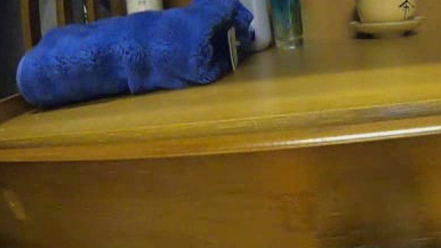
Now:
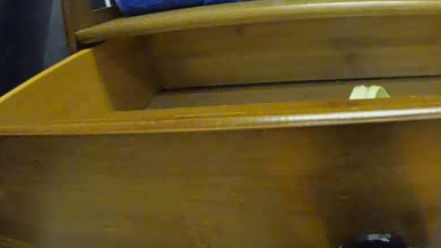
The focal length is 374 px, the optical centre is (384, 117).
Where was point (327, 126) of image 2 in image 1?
moved
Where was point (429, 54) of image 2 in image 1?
out of view
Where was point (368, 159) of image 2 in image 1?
moved
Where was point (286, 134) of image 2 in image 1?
moved
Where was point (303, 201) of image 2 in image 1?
moved
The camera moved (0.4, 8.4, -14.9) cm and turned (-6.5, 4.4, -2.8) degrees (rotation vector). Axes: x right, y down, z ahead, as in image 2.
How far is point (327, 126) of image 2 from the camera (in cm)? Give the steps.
In image 1: it moved, so can't triangulate
Estimated depth ≈ 11.4 cm
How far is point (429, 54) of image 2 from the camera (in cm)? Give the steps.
In image 1: out of view, so can't triangulate
Estimated depth ≈ 43.4 cm
